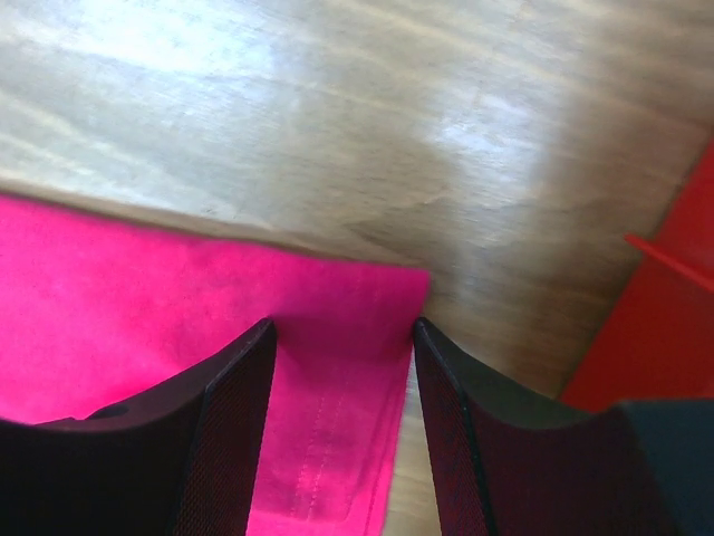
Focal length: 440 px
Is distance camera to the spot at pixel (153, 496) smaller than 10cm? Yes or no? Yes.
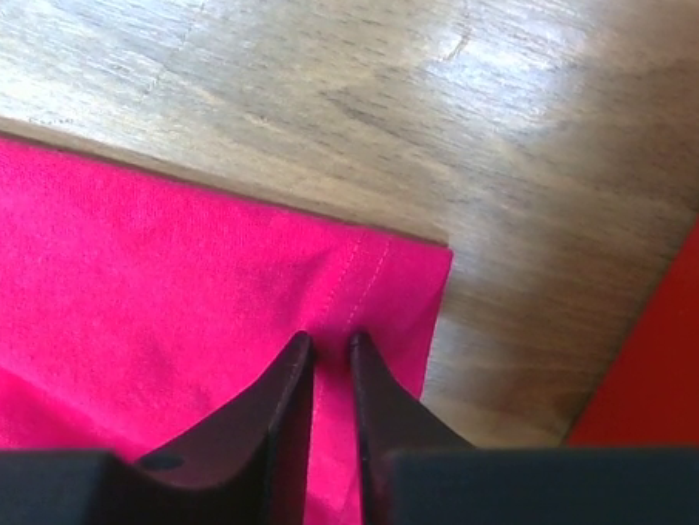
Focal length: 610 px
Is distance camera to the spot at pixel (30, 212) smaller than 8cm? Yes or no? No.
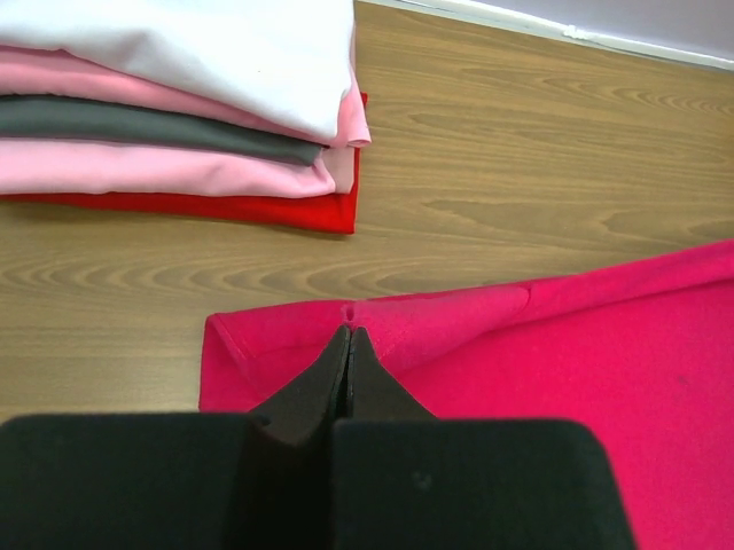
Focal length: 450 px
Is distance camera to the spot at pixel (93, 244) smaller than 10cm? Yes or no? No.
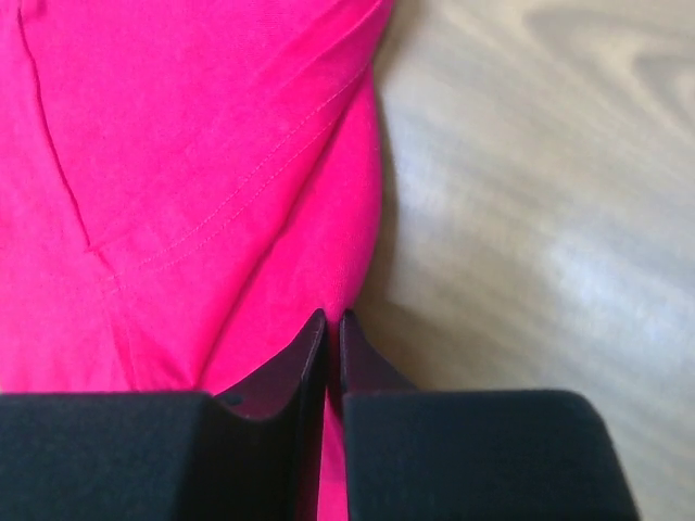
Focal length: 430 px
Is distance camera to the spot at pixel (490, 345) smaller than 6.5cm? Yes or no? No.
